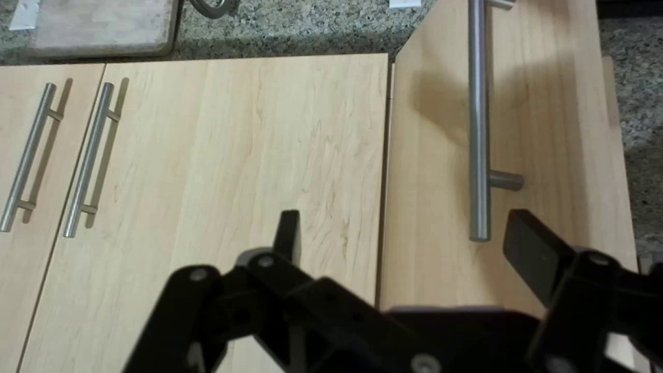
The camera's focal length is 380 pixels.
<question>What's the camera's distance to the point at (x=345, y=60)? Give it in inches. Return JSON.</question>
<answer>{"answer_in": 18.9}</answer>
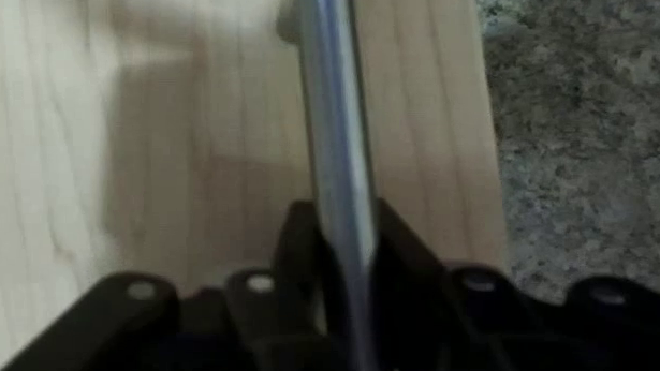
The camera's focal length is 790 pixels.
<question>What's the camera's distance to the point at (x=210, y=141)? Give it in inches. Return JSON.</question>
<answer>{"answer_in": 7.3}</answer>
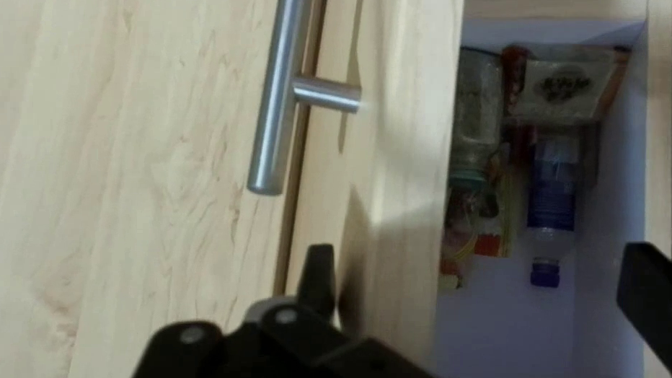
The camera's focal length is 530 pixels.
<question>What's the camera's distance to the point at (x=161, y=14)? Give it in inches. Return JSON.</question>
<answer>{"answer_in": 17.6}</answer>
